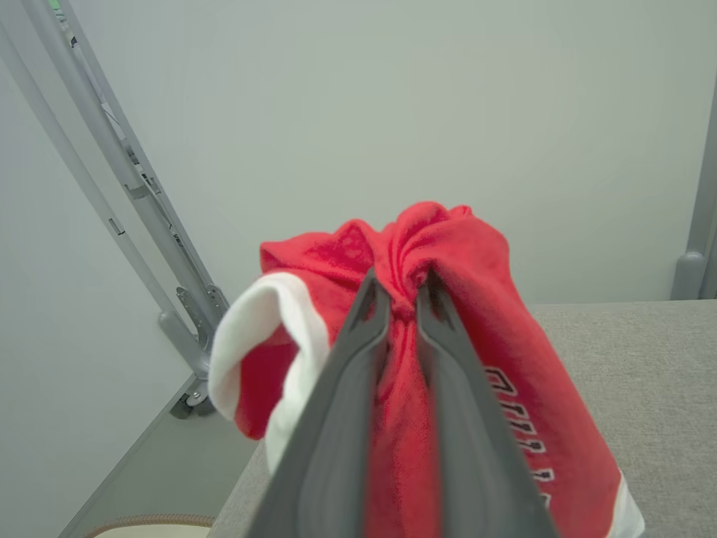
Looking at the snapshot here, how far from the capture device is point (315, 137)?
63.9 centimetres

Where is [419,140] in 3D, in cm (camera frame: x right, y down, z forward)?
(10.1, -21.3, 58.9)

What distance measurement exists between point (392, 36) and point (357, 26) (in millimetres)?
55

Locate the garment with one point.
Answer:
[435,254]

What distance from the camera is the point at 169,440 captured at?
0.86 metres

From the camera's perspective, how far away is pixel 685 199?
0.51 meters

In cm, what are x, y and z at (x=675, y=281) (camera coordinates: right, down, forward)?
(55.1, 2.2, 58.0)

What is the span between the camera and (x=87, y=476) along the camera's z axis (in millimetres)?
670

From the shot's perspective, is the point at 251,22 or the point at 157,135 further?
the point at 157,135

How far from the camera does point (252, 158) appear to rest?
699 mm

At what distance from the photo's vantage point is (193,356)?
2.897 ft

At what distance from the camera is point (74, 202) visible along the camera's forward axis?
67.4 cm

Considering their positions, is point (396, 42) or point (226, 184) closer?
point (396, 42)

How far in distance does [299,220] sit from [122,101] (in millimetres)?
401

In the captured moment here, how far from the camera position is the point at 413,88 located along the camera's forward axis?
54.7 cm

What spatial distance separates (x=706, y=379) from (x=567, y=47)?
1.444 ft

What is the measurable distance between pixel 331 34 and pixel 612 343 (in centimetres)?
55.1

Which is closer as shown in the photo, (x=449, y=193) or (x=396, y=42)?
(x=396, y=42)
